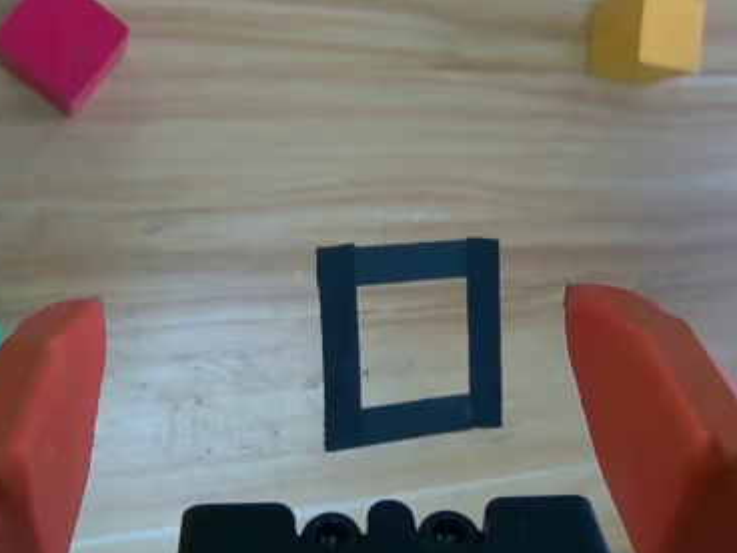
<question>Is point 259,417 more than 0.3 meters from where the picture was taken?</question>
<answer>Yep.</answer>
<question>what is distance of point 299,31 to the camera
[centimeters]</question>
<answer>Maybe 38.3 centimeters.</answer>
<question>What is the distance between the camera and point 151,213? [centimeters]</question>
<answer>36.0 centimeters, roughly.</answer>
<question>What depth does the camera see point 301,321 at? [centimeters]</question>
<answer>The depth is 39.0 centimeters.</answer>
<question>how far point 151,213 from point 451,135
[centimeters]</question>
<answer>16.1 centimeters or so.</answer>
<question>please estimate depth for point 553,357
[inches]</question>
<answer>The depth is 17.6 inches.</answer>
